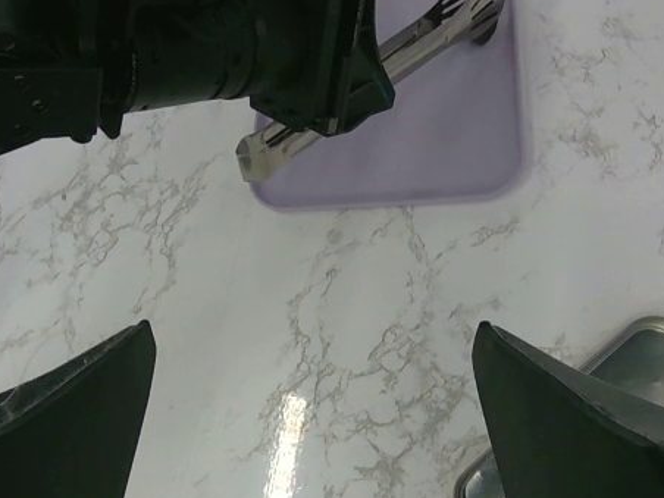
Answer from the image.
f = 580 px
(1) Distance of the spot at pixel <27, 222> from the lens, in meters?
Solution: 0.555 m
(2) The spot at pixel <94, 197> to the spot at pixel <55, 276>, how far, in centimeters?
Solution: 8.3 cm
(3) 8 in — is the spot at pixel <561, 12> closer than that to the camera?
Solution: no
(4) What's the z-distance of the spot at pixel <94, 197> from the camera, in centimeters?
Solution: 54.1 cm
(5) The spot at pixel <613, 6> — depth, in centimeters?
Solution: 46.3 cm
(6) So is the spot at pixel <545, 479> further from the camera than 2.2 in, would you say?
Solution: yes
